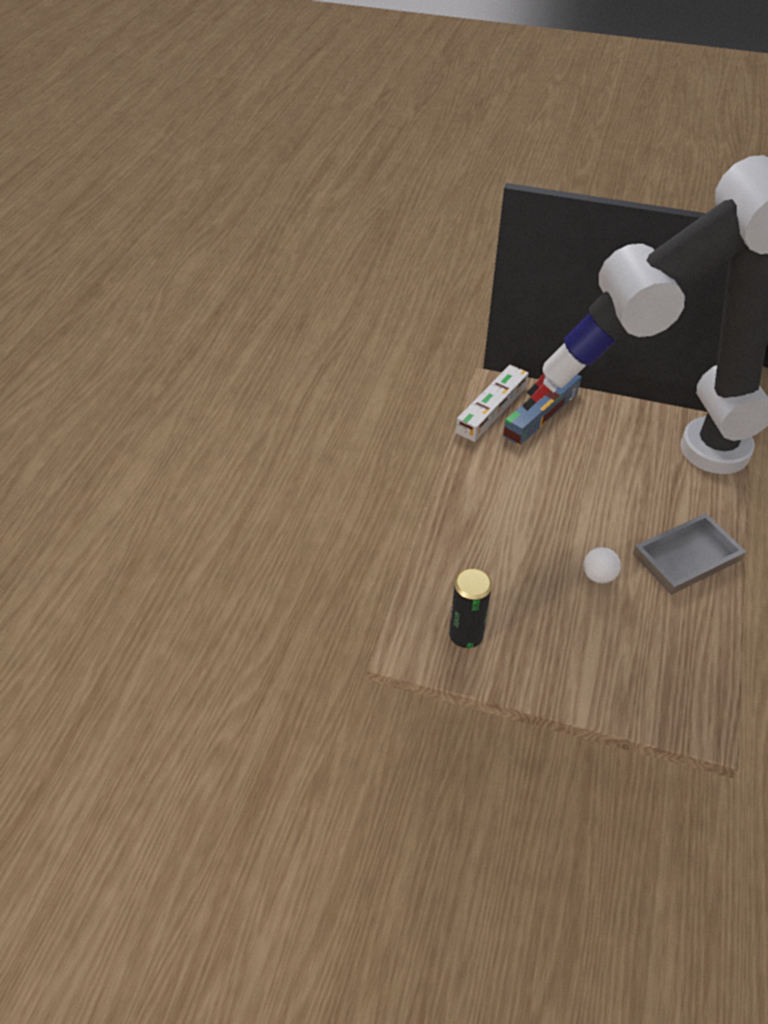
Operator: How far back from the lens is pixel <478, 634> (m)? Round it.
Robot: 1.3
Operator: what depth is the box at <491, 403> at
Give it in m. Round it.
Robot: 1.6
Operator: Which has the larger distance to the camera, the can at <469, 608> or pixel <649, 552>?
Robot: pixel <649, 552>
